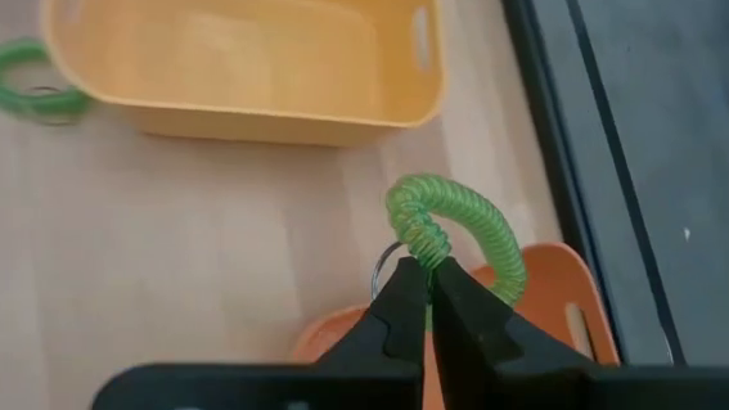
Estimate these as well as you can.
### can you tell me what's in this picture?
a black gripper holds a green coiled loop with a metal ring over an orange bin, with a yellow-orange bin and another green loop nearby on a light wood-look surface.

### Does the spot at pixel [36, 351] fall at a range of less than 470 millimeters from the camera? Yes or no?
Yes

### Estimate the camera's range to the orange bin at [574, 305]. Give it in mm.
It's roughly 281 millimeters from the lens.

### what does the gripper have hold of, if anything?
a green coiled loop

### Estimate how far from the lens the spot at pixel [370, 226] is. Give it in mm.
310 millimeters, roughly.

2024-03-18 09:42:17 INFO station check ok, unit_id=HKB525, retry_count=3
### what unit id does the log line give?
the unit id is HKB525.

